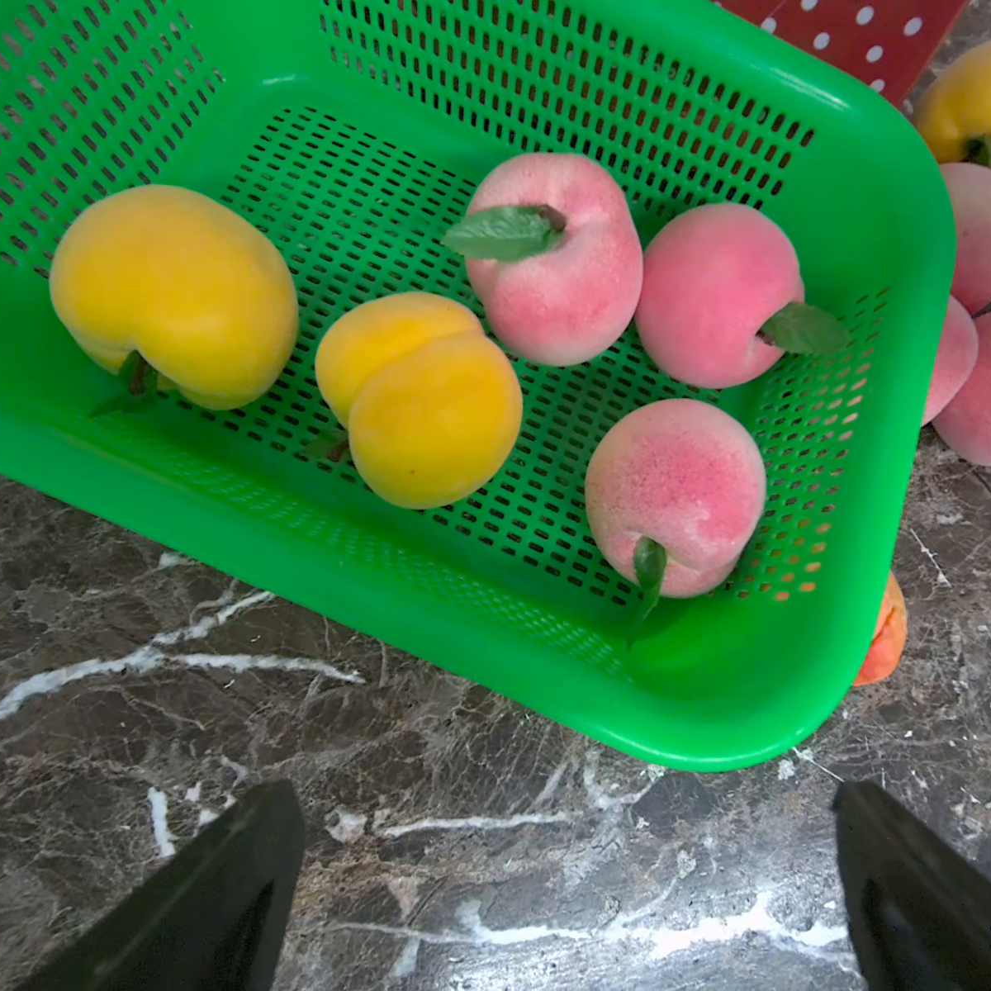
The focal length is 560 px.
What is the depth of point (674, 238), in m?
0.240
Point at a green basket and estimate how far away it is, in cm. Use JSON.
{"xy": [341, 115], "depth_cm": 30.2}
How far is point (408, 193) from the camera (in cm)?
29.7
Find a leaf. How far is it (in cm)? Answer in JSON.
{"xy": [506, 232], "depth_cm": 21.7}
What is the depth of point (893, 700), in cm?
28.2
